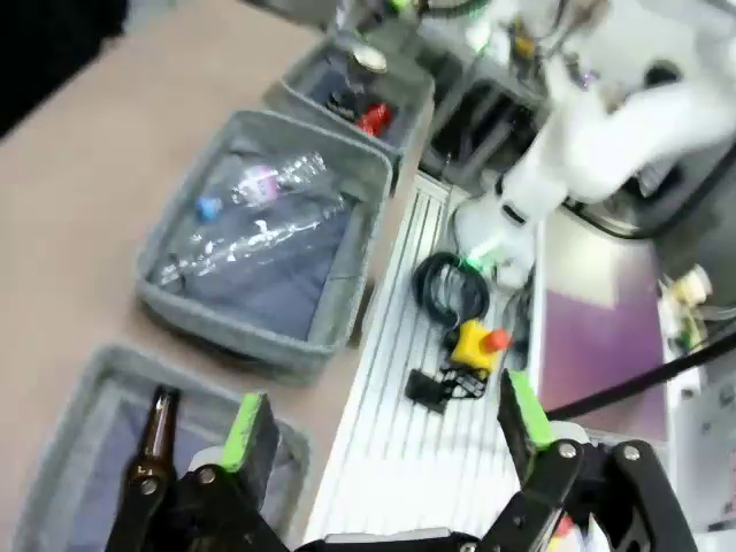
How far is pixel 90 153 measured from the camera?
1.511 ft

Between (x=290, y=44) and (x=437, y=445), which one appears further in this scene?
(x=290, y=44)

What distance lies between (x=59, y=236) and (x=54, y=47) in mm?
494

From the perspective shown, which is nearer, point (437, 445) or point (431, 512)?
point (431, 512)

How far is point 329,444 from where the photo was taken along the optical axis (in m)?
0.447

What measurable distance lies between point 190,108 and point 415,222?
0.503 metres

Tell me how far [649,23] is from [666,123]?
285.7 cm

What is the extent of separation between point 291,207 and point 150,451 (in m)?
0.365

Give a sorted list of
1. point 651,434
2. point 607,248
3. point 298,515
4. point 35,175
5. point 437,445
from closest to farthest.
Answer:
point 298,515
point 35,175
point 437,445
point 651,434
point 607,248

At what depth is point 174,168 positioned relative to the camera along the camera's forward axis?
510 mm

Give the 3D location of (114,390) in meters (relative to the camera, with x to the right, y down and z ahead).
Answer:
(-0.254, 0.108, 0.356)

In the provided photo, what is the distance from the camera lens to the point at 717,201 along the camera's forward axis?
218.5 centimetres

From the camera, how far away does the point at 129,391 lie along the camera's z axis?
363mm

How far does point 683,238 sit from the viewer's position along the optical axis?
2.471m

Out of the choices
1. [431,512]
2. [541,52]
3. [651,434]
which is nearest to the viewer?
[431,512]

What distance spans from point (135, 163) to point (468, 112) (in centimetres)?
219.7

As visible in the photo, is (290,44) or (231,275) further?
(290,44)

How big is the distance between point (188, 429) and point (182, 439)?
0.013 meters

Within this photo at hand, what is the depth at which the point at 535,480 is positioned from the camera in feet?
0.284

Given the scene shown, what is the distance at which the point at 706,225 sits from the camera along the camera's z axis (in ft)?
7.397

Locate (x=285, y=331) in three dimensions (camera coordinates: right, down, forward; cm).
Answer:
(-9.4, 5.6, 47.2)

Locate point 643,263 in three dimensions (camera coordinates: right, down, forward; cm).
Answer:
(78.9, -5.5, 100.7)

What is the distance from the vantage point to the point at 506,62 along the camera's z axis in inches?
66.70
